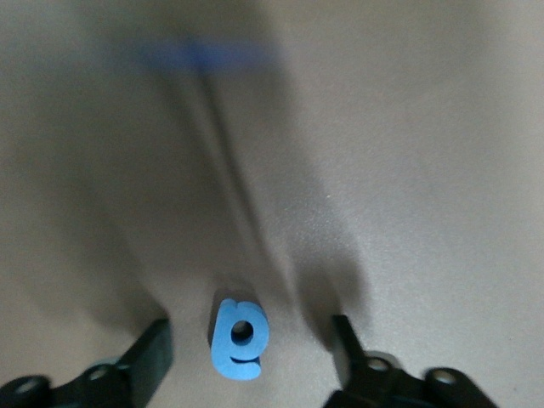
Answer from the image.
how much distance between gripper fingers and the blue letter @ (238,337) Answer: Around 0.017 metres.
